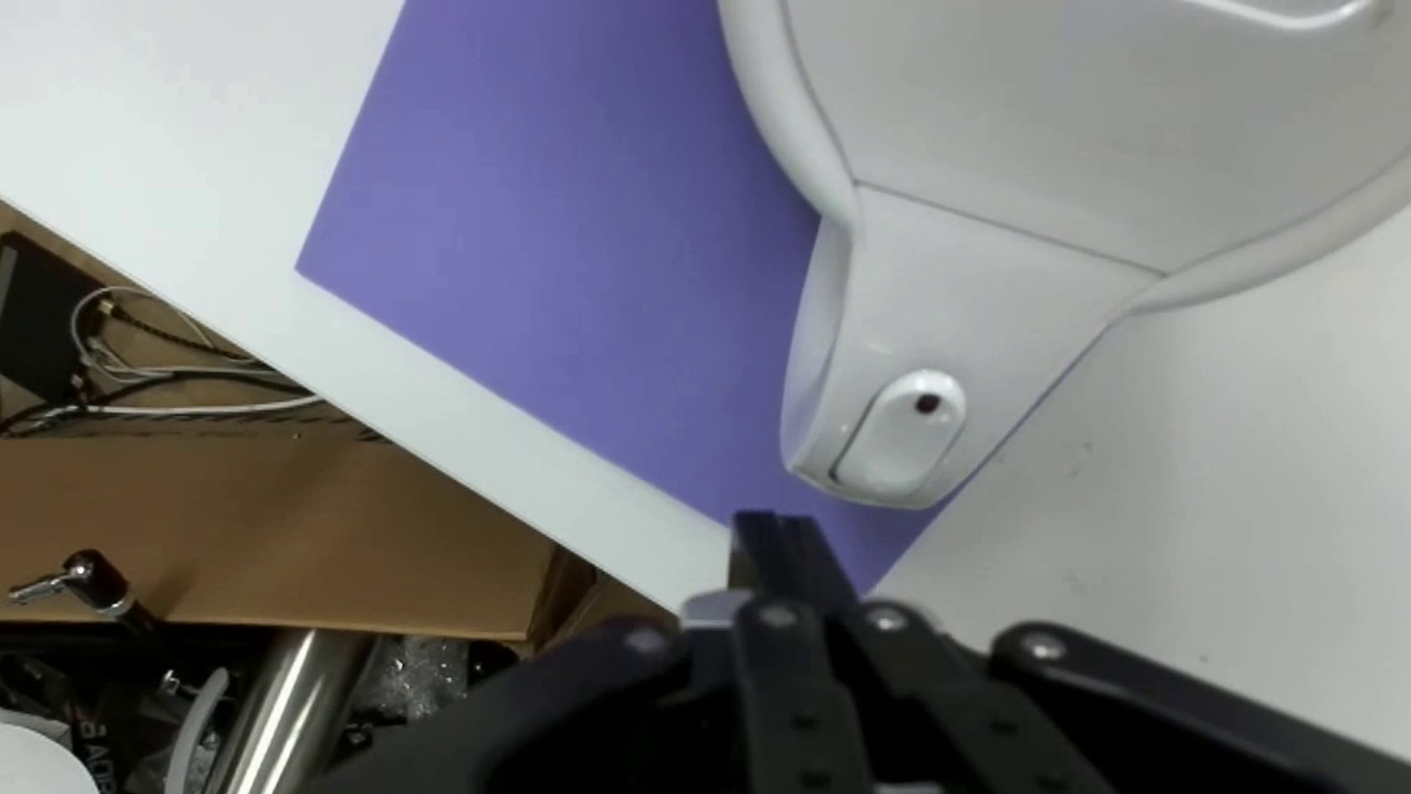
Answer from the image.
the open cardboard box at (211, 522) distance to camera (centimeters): 87
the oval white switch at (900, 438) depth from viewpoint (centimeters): 17
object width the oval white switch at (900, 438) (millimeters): 16
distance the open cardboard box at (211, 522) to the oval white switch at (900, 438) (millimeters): 808
